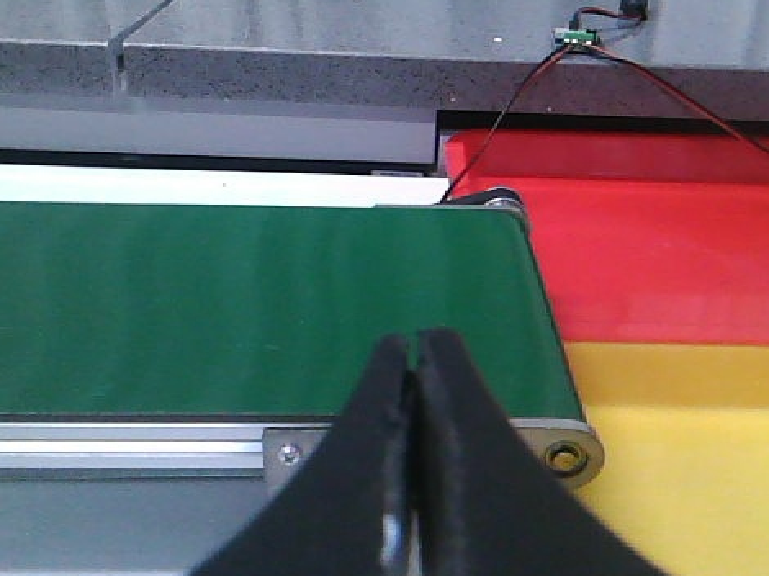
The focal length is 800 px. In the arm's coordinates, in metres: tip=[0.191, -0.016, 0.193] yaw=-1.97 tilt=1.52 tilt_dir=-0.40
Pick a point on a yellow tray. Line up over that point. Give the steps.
Yellow tray: at (766, 465)
Going straight down, the gripper lands: below the picture
Gap right in the picture: about 0.144 m
Gap up in the picture: about 0.178 m
Picture right, in the arm's axes = (cos(yaw), sin(yaw)) = (cos(-1.97), sin(-1.97)) = (-0.389, -0.921)
Picture up, in the arm's axes = (-sin(yaw), cos(yaw)) = (0.921, -0.389)
Move = gap right * picture right + gap up * picture up = 0.144 * (-0.389, -0.921) + 0.178 * (0.921, -0.389) = (0.108, -0.202) m
New position = tip + move = (0.191, -0.016) + (0.108, -0.202) = (0.299, -0.218) m
Distance to move = sqrt(0.108^2 + (-0.202)^2) = 0.229 m
Lined up already (within 0.02 m)? 0.229 >= 0.02, so no
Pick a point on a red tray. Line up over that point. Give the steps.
Red tray: at (671, 239)
Going straight down, the gripper lands: below the picture
Gap right in the picture: about 0.157 m
Gap up in the picture: about 0.368 m
Picture right, in the arm's axes = (cos(yaw), sin(yaw)) = (cos(-1.97), sin(-1.97)) = (-0.389, -0.921)
Picture up, in the arm's axes = (-sin(yaw), cos(yaw)) = (0.921, -0.389)
Move = gap right * picture right + gap up * picture up = 0.157 * (-0.389, -0.921) + 0.368 * (0.921, -0.389) = (0.278, -0.288) m
New position = tip + move = (0.191, -0.016) + (0.278, -0.288) = (0.469, -0.304) m
Distance to move = sqrt(0.278^2 + (-0.288)^2) = 0.400 m
Lined up already (within 0.02 m)? 0.400 >= 0.02, so no
